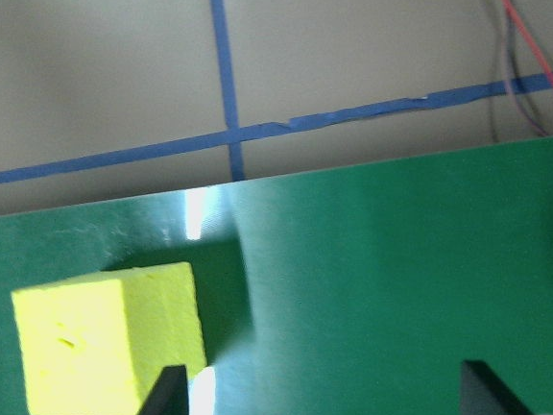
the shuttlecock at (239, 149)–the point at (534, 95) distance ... No shuttlecock in this image
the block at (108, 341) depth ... 20.0 cm
